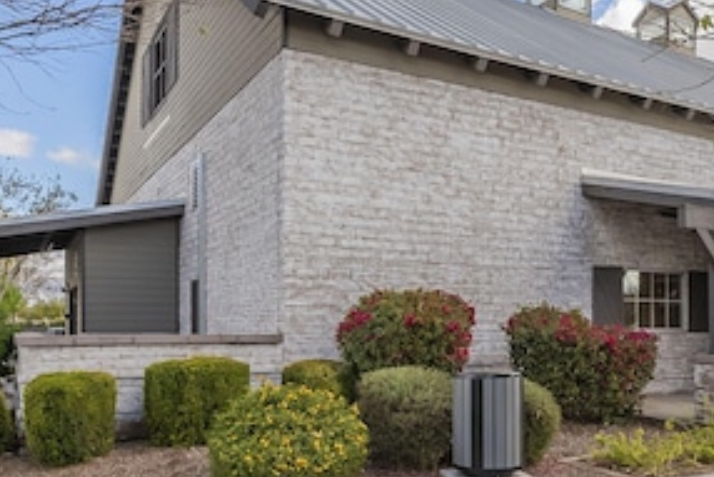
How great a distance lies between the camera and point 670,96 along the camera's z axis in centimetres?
1318

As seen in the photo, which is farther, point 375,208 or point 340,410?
point 375,208

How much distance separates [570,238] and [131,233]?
7.79m

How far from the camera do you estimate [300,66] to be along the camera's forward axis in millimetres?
10432

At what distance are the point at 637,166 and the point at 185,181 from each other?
868 cm

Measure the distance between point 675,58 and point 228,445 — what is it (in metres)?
16.7

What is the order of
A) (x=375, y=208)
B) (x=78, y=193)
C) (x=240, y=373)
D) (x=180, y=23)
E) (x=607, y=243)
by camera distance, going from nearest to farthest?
1. (x=240, y=373)
2. (x=375, y=208)
3. (x=607, y=243)
4. (x=180, y=23)
5. (x=78, y=193)

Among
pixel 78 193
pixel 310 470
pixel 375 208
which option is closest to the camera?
pixel 310 470

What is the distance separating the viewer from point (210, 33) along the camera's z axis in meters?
13.9

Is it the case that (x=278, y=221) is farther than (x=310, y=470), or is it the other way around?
(x=278, y=221)

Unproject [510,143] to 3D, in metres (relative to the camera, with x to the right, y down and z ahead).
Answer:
(2.47, -1.51, 11.86)

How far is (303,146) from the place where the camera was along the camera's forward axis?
10329mm

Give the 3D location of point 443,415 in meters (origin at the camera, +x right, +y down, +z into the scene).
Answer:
(0.84, 1.70, 7.12)

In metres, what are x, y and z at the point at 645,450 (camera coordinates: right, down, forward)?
(2.90, 2.13, 7.16)

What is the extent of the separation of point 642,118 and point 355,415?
931 cm

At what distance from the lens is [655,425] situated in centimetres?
958

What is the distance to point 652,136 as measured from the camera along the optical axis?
13.5 metres

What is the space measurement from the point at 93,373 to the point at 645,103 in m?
10.2

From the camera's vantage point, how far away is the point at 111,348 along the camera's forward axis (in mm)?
9319

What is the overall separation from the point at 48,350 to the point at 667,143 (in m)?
10.9

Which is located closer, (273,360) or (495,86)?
(273,360)

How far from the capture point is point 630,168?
1309cm

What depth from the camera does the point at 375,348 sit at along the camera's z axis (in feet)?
29.9
